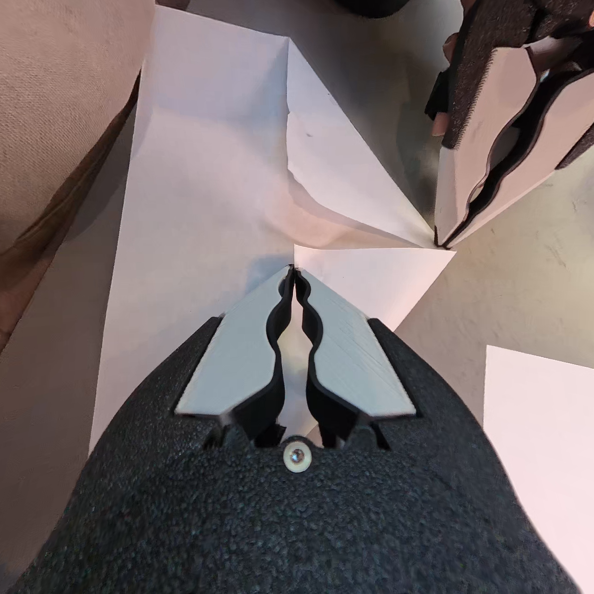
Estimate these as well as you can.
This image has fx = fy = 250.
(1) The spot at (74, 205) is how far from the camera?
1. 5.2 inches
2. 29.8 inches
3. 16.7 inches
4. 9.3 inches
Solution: 1
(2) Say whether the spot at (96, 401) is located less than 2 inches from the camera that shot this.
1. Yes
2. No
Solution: 2
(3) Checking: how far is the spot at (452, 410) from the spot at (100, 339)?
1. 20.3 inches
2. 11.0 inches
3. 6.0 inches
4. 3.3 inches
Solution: 3
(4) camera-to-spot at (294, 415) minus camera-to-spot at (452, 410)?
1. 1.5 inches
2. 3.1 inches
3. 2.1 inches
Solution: 2
